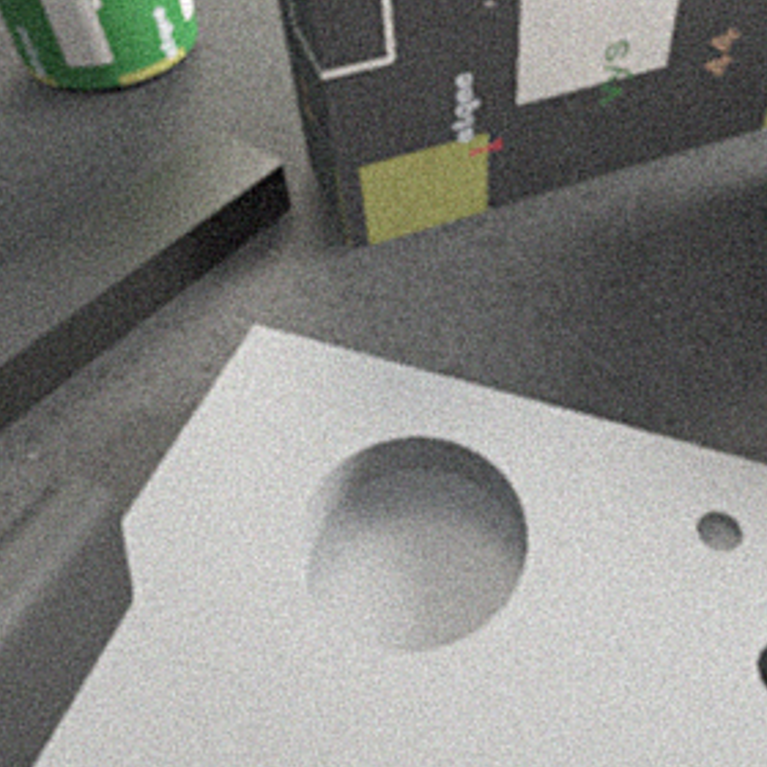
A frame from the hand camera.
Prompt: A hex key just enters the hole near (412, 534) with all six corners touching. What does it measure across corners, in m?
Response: 0.04

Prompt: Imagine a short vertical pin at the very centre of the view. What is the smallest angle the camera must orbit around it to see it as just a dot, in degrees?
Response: 37

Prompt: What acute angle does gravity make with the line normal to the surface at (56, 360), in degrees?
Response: 90

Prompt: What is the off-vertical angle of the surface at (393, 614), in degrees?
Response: 90

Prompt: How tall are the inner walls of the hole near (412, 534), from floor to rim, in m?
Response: 0.01

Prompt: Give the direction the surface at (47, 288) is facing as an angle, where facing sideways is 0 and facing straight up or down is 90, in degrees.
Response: 90

